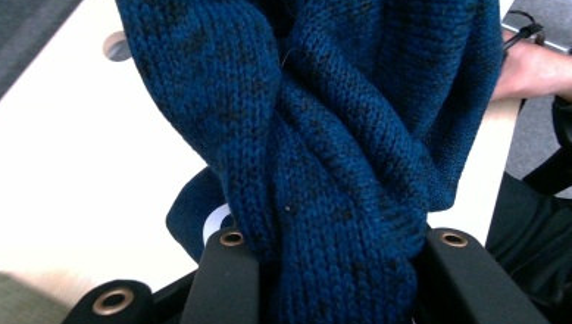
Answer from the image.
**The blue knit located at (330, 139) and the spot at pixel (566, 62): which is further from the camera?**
The spot at pixel (566, 62)

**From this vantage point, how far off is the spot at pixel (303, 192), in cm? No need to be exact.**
7 cm

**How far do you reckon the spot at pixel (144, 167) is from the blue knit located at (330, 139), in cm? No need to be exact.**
35 cm

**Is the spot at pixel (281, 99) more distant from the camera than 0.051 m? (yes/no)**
Yes

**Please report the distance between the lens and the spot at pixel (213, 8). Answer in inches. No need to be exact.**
3 in

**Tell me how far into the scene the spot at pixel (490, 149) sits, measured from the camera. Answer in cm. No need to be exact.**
39 cm

